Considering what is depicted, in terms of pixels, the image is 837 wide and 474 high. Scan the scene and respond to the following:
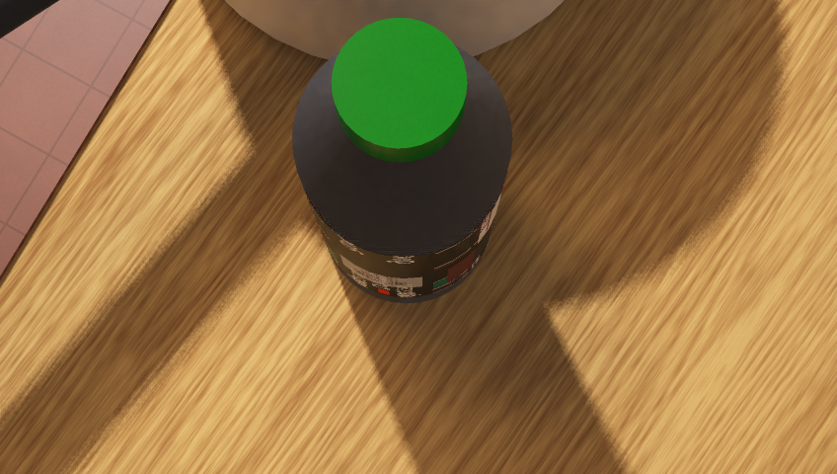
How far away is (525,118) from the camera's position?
46.1 centimetres

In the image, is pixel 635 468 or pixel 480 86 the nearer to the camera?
pixel 480 86

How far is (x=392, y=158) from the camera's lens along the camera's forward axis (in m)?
0.306

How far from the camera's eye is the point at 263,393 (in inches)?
17.50

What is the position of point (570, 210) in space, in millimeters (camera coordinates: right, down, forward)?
(51, -9, 455)

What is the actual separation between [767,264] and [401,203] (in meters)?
0.174

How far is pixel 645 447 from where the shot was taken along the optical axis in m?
0.441

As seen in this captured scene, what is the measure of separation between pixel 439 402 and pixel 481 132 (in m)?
0.140

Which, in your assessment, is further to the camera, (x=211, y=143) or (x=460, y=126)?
(x=211, y=143)

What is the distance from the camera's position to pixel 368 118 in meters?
0.298

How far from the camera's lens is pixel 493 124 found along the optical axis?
13.20 inches

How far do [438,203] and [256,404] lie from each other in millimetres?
142

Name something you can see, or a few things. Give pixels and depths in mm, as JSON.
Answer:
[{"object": "bottle", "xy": [403, 159], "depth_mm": 307}]

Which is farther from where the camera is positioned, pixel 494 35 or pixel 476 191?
pixel 494 35

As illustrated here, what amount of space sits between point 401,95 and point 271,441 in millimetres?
179

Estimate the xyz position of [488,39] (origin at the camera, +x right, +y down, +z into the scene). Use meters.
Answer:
(0.023, -0.065, 0.450)

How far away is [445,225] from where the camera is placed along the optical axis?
0.338 m

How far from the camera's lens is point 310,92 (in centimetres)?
34.3
